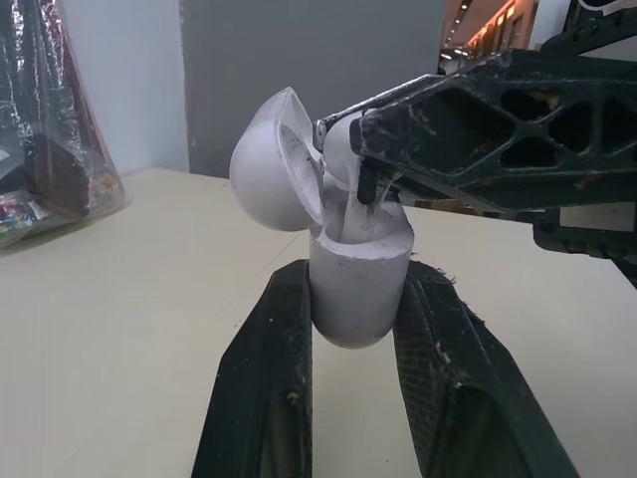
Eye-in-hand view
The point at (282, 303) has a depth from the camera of 0.074 m.
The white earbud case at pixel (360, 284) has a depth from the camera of 0.072 m.
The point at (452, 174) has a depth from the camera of 0.062 m.
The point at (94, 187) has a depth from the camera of 0.519 m.
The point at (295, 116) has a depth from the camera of 0.078 m.
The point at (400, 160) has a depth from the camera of 0.060 m.
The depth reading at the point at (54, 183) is 0.470 m.
